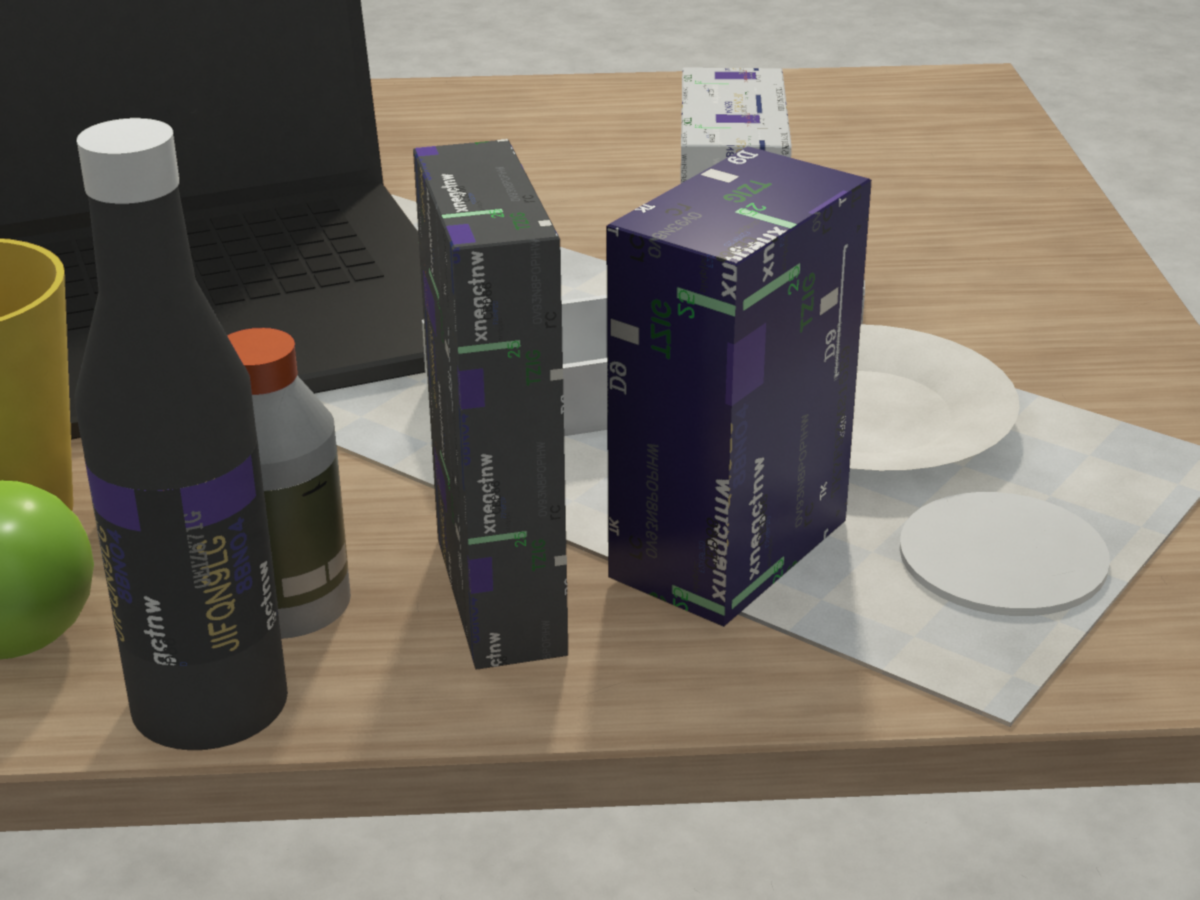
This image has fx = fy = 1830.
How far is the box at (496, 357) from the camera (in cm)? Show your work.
Actual span: about 20.4 cm
Endpoints: (483, 141), (516, 663)
Apparent span = sqrt((516 - 483)^2 + (663 - 141)^2) = 523 px
Distance = focal length * actual span / apparent span = 1830 * 20.4 / 523 = 71.4 cm
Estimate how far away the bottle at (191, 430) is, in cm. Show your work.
Actual span: about 5.8 cm
Endpoints: (82, 444), (254, 423)
Apparent span = sqrt((254 - 82)^2 + (444 - 423)^2) = 173 px
Distance = focal length * actual span / apparent span = 1830 * 5.8 / 173 = 61.4 cm
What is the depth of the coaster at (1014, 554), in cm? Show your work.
Actual span: about 8.7 cm
Endpoints: (900, 543), (1109, 564)
Apparent span = sqrt((1109 - 900)^2 + (564 - 543)^2) = 210 px
Distance = focal length * actual span / apparent span = 1830 * 8.7 / 210 = 75.8 cm
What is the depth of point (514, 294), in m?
0.641
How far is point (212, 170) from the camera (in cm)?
106.7
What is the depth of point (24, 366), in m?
0.752
